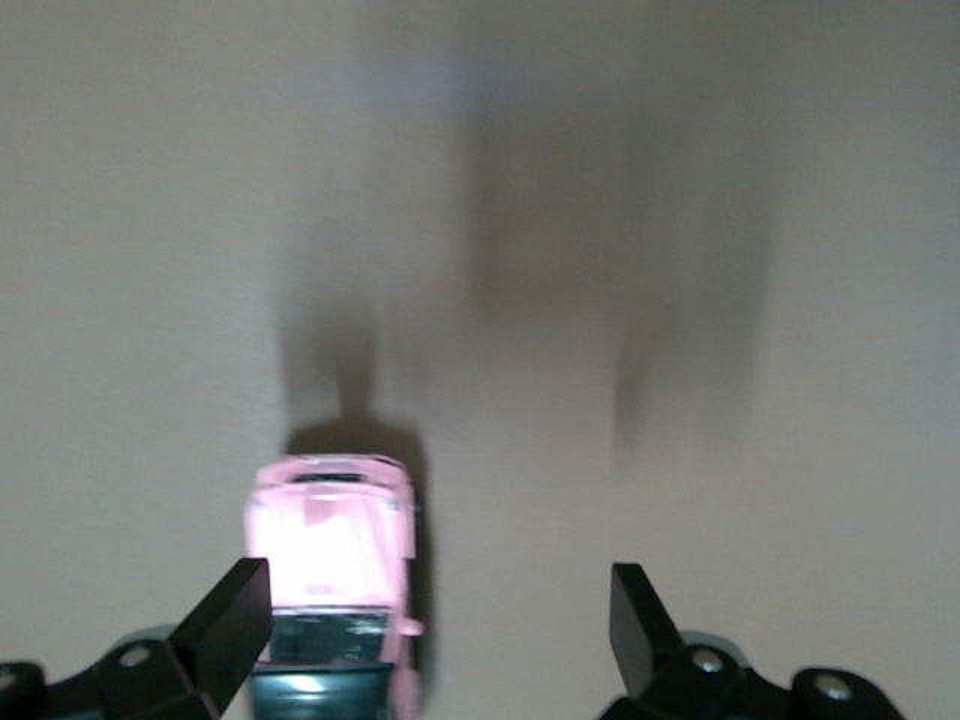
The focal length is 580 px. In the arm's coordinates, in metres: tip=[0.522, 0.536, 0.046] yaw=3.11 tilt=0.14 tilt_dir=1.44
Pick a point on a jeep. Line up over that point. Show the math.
Jeep: pixel (333, 563)
Spot straight below the gripper: (453, 500)
Gap right in the picture ≈ -0.036 m
Gap up in the picture ≈ -0.006 m
Picture right, in the arm's axes = (cos(yaw), sin(yaw)) = (cos(3.11), sin(3.11)) = (-1.000, 0.032)
Picture up, in the arm's axes = (-sin(yaw), cos(yaw)) = (-0.032, -1.000)
Move = gap right · picture right + gap up · picture up = -0.036 · (-1.000, 0.032) + (-0.006) · (-0.032, -1.000) = (0.036, 0.005) m
Goal = tip + move = (0.522, 0.536) + (0.036, 0.005) = (0.558, 0.541) m
Length of the move = √(0.036² + 0.005²) = 0.036 m
Lined up already (within 0.02 m)? 0.036 ≥ 0.02, so no
